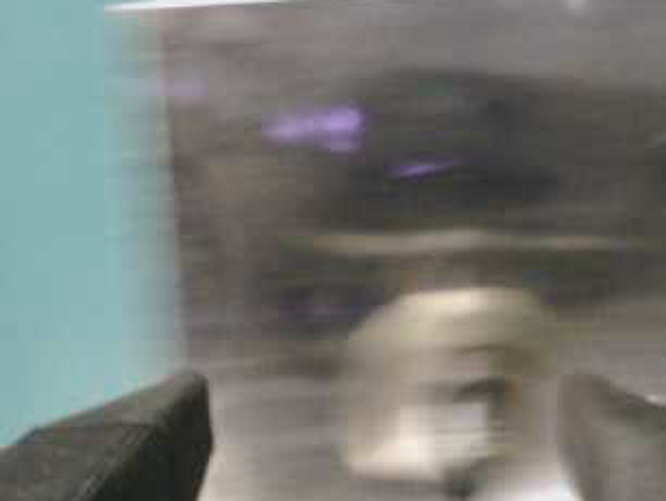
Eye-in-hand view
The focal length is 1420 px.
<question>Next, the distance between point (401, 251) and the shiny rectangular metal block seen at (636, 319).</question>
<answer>3.4 cm</answer>
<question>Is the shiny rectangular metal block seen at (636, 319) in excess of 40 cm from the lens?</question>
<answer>No</answer>
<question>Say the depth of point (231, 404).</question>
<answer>20.2 cm</answer>
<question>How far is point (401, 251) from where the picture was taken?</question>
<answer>19.5 cm</answer>
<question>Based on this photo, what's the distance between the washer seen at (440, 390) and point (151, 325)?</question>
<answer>4.2 cm</answer>
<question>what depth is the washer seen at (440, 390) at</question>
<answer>19.9 cm</answer>
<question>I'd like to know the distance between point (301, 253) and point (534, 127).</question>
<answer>3.6 cm</answer>
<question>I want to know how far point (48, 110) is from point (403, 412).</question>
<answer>7.2 cm</answer>
